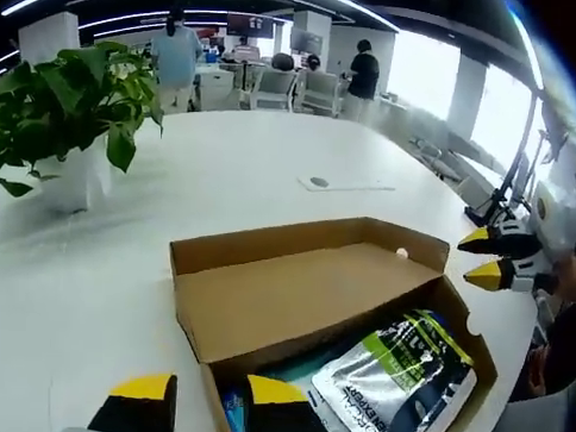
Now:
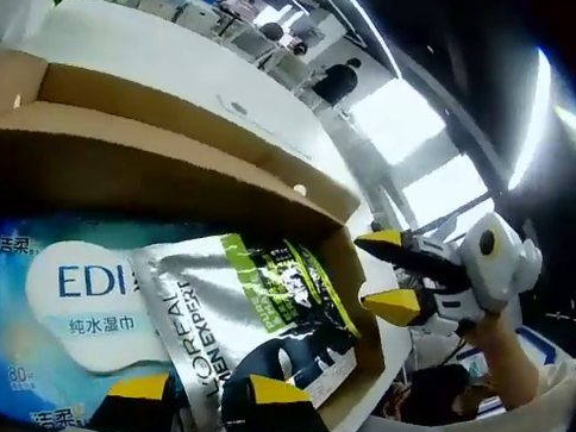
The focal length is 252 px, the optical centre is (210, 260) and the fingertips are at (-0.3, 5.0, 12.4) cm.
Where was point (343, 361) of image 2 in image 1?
[462, 386]
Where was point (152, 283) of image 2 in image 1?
[331, 394]
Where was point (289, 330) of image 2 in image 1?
[420, 385]
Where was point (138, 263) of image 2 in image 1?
[319, 384]
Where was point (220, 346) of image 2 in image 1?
[379, 415]
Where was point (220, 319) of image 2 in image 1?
[376, 398]
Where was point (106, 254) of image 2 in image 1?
[297, 386]
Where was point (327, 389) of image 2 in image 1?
[453, 413]
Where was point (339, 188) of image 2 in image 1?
[430, 240]
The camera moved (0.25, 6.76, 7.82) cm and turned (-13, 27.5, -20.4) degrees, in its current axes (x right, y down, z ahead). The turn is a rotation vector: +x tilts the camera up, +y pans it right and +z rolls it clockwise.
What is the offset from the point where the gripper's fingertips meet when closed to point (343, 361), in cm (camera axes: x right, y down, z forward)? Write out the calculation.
Same point in image 1: (462, 386)
Lens distortion: too large to triangulate
Estimated depth ≈ 18.0 cm
Right of the camera ≈ 11.3 cm
Down from the camera ≈ 8.5 cm
From the fingertips = (right, down, depth) - fingertips = (11.3, 8.5, 18.0) - (-0.3, 5.0, 12.4) = (11.6, 3.5, 5.6) cm
Between the fingers? no
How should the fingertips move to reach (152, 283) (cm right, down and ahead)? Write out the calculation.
Same point in image 1: (331, 394)
Lens distortion: too large to triangulate
Estimated depth ≈ 13.5 cm
Right of the camera = (x - centre x) × depth / focal length = (152 - 210) × 13.5 / 252 = -3.1 cm
Down from the camera = (y - centre y) × depth / focal length = (283 - 260) × 13.5 / 252 = 1.2 cm
From the fingertips = (right, down, depth) - fingertips = (-3.1, 1.2, 13.5) - (-0.3, 5.0, 12.4) = (-2.8, -3.8, 1.1) cm
Between the fingers? no
